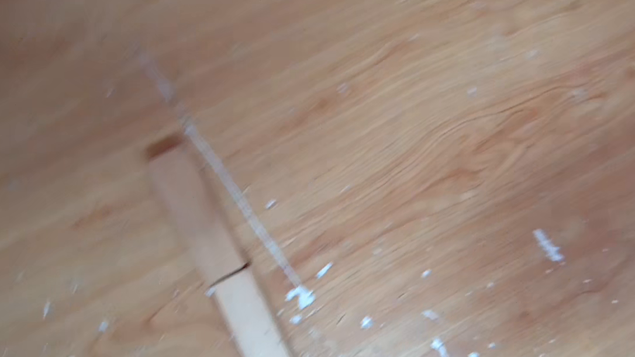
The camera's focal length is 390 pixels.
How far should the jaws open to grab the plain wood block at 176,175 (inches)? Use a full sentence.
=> The width of the plain wood block at 176,175 is 1.1 in.
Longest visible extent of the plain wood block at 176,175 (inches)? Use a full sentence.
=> A ruler laid along the plain wood block at 176,175 would read about 3.2 in.
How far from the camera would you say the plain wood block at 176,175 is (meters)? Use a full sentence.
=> From the viewpoint of this photo, the plain wood block at 176,175 is 0.237 m away.
